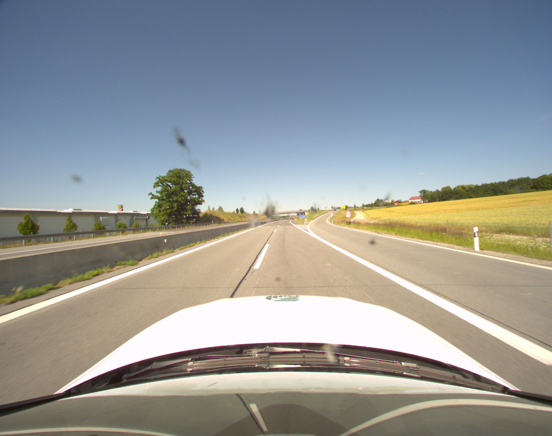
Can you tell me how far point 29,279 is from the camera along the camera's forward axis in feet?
14.9

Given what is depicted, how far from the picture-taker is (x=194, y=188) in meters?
62.1

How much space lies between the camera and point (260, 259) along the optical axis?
7789mm

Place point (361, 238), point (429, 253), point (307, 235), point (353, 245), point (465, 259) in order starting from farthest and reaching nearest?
point (307, 235)
point (361, 238)
point (353, 245)
point (429, 253)
point (465, 259)

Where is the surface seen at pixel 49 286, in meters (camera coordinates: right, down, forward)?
(-5.13, 1.53, 4.59)

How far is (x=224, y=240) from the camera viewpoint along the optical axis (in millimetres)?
15154

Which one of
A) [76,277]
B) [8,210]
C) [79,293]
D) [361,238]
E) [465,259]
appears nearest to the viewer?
[79,293]

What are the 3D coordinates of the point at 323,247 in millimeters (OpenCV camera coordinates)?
(2190, 1553, 10472)

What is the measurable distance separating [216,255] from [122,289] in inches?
168

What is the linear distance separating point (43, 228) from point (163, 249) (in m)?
69.5

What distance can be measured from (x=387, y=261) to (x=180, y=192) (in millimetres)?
65524

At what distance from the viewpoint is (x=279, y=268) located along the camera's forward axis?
618cm

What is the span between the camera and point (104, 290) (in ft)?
14.8

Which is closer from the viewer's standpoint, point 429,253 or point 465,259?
point 465,259

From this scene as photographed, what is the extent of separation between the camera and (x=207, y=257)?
26.6 feet

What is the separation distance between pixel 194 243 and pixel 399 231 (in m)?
18.0

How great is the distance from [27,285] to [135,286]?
216cm

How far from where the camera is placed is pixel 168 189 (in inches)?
2389

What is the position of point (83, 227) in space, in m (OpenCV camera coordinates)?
(-59.51, 3.08, 62.68)

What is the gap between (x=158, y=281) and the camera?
5.11 meters

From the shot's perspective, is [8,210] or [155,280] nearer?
[155,280]

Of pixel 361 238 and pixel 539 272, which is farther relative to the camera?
pixel 361 238

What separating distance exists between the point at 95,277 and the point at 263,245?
7134 millimetres
